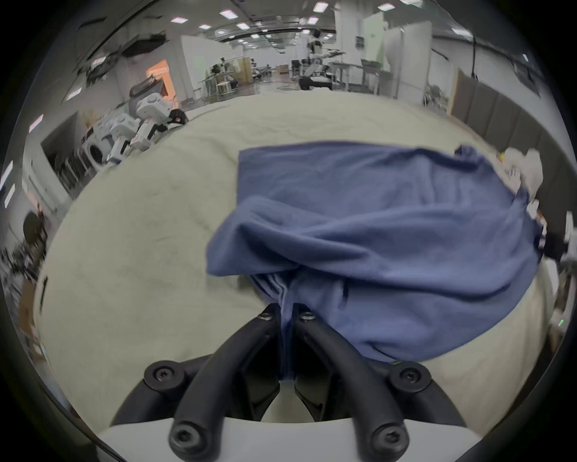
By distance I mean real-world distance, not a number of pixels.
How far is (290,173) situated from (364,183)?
0.086 meters

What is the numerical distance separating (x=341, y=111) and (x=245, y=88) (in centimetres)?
568.7

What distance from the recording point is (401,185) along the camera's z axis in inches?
6.78

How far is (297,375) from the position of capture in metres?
0.072

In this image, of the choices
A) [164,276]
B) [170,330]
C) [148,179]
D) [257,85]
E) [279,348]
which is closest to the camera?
[279,348]

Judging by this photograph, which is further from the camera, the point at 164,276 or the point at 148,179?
the point at 148,179

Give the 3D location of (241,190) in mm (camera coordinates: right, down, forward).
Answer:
(-53, -45, 182)

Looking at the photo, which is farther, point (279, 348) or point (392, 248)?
point (392, 248)

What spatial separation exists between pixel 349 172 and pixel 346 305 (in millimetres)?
155

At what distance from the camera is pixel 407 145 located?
255mm

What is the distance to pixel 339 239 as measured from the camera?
0.112 meters

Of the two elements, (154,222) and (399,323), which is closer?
(399,323)

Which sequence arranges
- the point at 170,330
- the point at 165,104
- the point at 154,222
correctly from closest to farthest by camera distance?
the point at 170,330 < the point at 154,222 < the point at 165,104

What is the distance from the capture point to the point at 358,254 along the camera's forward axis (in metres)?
0.104

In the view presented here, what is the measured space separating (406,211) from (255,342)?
0.473 feet

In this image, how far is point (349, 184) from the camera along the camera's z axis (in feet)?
0.581

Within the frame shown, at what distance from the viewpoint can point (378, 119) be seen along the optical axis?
0.345 metres

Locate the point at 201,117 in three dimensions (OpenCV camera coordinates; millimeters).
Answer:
(-319, -414, 477)

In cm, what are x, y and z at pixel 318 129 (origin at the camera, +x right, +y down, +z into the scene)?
(5.7, -19.7, 28.7)

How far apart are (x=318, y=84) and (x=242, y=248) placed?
391.0 centimetres

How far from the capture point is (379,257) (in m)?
0.108

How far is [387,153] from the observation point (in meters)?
0.205

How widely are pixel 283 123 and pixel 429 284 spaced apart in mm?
366
